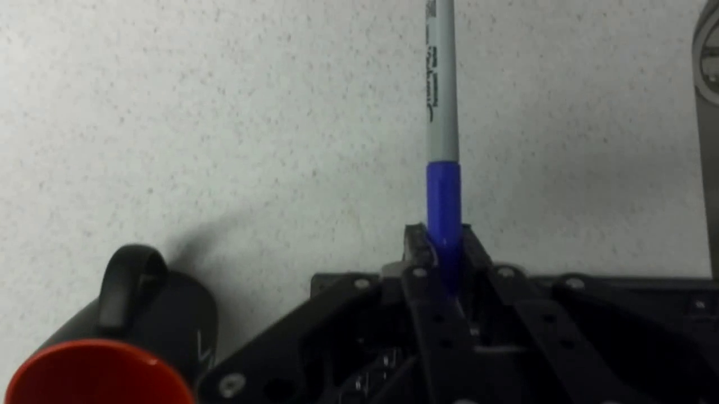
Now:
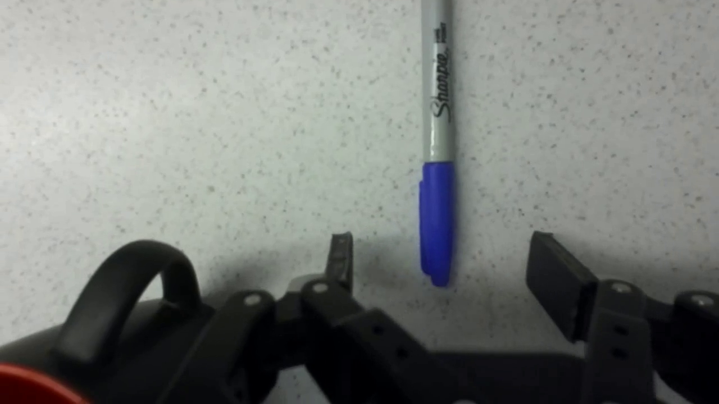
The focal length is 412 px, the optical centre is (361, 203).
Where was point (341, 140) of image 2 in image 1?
[237, 140]
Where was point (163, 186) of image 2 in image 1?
[111, 196]
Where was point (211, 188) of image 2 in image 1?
[150, 191]
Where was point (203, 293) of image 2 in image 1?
[168, 264]
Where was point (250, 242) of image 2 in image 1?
[191, 221]
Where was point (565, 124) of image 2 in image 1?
[384, 104]
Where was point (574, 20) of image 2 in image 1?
[377, 33]
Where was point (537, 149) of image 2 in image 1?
[370, 123]
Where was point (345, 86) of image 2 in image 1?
[230, 101]
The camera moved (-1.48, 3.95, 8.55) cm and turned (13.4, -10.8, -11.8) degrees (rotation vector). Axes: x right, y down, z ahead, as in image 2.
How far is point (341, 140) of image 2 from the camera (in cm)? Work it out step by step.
Same point in image 1: (237, 140)
Lens distortion: small
With the camera's turn undone = (237, 140) rotated by (-13.4, 10.8, 11.8) degrees = (324, 222)
Shift in y = 222 − 140 = 82 px
Pixels from centre = 222 − 203 = 19 px
Depth = (focal length × move down − pixels from centre × move ahead) / shift = (412 × 3.95 − 19 × 8.55) / 82 = (1627.4 − 162.45) / 82 = 1464.95 / 82 = 17.9 cm
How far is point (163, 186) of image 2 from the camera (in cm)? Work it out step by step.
Same point in image 1: (111, 196)
Lens distortion: small
With the camera's turn undone = (111, 196) rotated by (-13.4, 10.8, 11.8) degrees = (202, 250)
Shift in y = 250 − 186 = 64 px
Pixels from centre = 250 − 203 = 47 px
Depth = (focal length × move down − pixels from centre × move ahead) / shift = (412 × 3.95 − 47 × 8.55) / 64 = (1627.4 − 401.85) / 64 = 1225.55 / 64 = 19.1 cm
